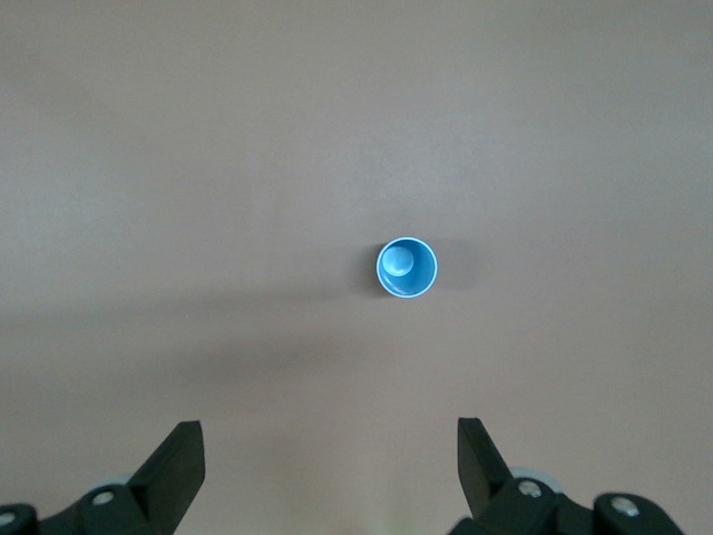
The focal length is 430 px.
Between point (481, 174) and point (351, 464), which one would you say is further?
point (351, 464)

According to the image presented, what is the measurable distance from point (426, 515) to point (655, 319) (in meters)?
0.487

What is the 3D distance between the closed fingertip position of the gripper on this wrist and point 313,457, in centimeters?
58.9

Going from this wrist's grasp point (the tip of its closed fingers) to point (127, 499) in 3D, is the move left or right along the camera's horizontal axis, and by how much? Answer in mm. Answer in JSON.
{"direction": "left", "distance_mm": 46}

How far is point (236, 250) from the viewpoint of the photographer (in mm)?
657

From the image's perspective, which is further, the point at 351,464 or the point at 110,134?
the point at 351,464

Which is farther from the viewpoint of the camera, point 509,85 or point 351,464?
point 351,464

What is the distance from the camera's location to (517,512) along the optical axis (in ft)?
0.315

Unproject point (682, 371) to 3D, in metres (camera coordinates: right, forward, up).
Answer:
(0.519, 0.686, -0.165)

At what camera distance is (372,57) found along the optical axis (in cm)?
62.6

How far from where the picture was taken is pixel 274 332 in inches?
26.44

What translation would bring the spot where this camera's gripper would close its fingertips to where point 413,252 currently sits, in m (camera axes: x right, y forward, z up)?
(0.093, 0.486, 0.085)

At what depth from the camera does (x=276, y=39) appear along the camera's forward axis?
62.2 cm

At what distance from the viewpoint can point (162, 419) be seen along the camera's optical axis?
0.685 metres

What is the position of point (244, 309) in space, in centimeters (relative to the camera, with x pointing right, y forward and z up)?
(-17.8, 66.7, -6.2)

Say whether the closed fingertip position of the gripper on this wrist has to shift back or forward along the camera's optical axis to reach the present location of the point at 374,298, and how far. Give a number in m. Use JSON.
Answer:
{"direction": "forward", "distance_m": 0.504}

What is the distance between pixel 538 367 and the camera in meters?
0.683

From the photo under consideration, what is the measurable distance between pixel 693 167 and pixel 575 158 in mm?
183

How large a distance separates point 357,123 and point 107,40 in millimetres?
380

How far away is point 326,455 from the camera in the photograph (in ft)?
2.281

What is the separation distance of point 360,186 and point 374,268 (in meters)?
0.125

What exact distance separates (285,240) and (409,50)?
33.3cm

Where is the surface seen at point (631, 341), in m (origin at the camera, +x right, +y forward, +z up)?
(0.432, 0.680, -0.115)

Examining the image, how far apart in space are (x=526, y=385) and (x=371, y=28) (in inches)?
23.35

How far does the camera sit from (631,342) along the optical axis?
2.230ft
